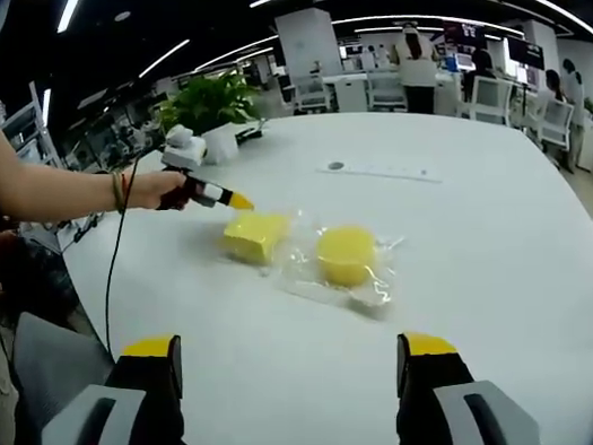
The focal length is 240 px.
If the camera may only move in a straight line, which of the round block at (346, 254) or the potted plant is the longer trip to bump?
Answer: the potted plant
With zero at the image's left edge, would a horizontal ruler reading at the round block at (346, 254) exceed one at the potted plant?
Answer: yes
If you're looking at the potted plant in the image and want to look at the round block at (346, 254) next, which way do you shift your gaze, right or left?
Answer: right
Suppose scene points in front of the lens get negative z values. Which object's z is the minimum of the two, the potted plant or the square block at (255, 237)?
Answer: the potted plant
